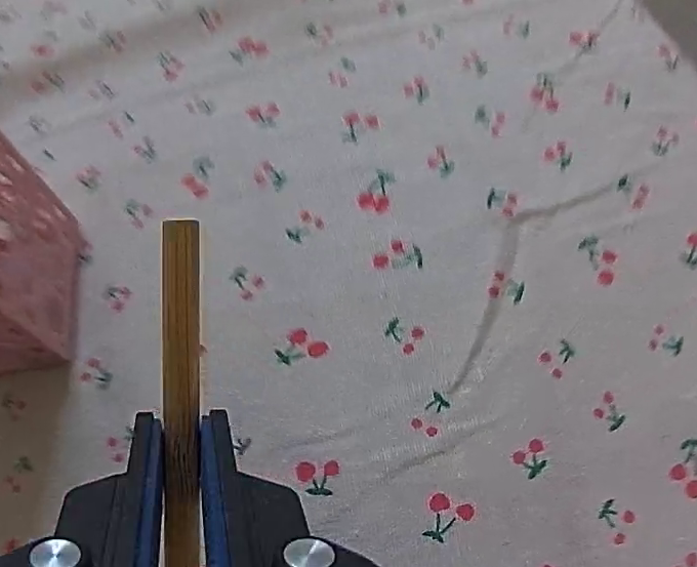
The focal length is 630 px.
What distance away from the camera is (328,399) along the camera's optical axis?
0.674ft

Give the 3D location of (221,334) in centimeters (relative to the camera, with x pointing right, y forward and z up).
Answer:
(-4.5, 22.2, -1.8)

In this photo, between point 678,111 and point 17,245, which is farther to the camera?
point 678,111

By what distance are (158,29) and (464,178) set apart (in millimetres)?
182

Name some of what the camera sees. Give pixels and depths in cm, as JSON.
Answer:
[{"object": "cherry-print cloth", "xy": [501, 218], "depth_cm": 22.6}]

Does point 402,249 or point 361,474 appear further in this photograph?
point 402,249

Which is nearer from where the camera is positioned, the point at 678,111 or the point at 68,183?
the point at 678,111

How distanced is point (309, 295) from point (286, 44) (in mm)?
132

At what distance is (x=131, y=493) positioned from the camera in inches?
3.46

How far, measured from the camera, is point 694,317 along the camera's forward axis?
197 millimetres

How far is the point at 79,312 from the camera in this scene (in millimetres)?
236

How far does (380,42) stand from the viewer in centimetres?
27.6

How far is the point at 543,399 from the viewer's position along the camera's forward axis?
195 mm

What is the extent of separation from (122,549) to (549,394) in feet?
0.50

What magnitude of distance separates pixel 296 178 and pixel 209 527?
0.18 metres

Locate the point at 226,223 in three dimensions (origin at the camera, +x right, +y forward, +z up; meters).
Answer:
(-0.048, 0.244, 0.024)

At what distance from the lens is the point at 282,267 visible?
0.757 ft

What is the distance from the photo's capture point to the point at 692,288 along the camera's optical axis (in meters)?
0.20
